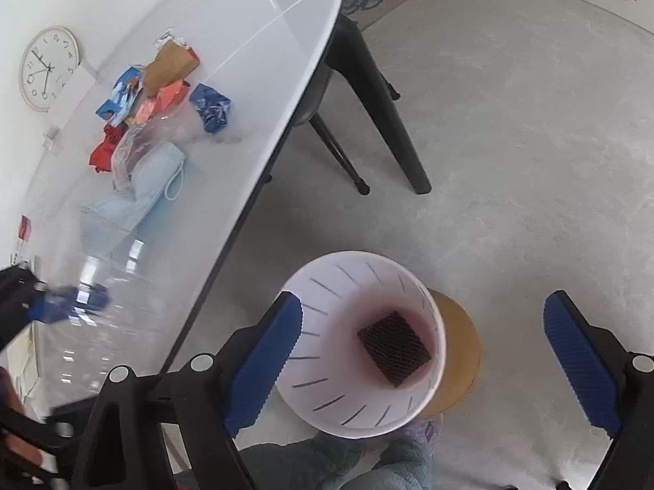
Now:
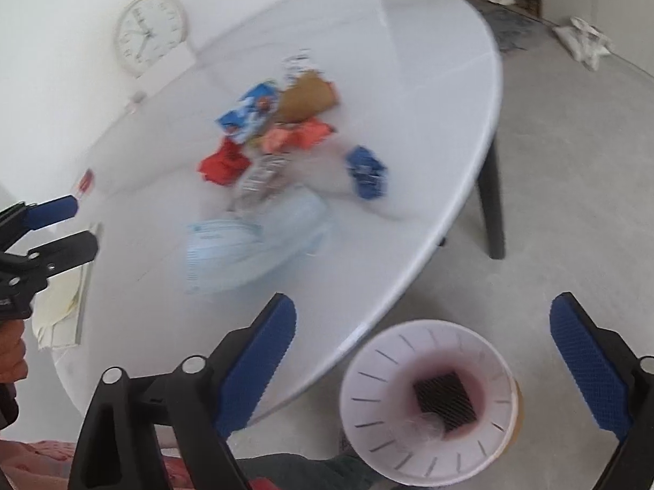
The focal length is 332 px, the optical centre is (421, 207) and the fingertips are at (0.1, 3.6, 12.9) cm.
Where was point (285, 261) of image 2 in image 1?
[150, 210]
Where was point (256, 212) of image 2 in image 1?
[131, 180]
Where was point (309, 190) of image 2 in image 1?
[171, 143]
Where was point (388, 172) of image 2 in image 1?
[230, 101]
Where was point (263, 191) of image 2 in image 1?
[133, 157]
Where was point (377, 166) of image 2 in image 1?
[219, 99]
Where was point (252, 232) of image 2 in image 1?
[129, 199]
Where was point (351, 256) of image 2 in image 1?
[201, 188]
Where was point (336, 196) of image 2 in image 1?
[192, 140]
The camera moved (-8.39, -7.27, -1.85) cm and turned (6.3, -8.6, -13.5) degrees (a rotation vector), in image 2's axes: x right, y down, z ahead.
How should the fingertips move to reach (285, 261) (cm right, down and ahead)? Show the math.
In image 1: (150, 210)
Lens distortion: too large to triangulate
Estimated depth: about 30.2 cm
Right of the camera: about -13.4 cm
Down from the camera: about 5.3 cm
Offset = (right, down, depth) - fingertips = (-13.4, 5.3, 30.2) - (0.1, 3.6, 12.9) = (-13.5, 1.7, 17.3) cm
Between the fingers? no
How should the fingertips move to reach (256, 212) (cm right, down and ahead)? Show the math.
In image 1: (131, 180)
Lens distortion: too large to triangulate
Estimated depth: about 31.8 cm
Right of the camera: about -17.4 cm
Down from the camera: about 0.5 cm
Offset = (right, down, depth) - fingertips = (-17.4, 0.5, 31.8) - (0.1, 3.6, 12.9) = (-17.5, -3.1, 18.9) cm
Between the fingers? no
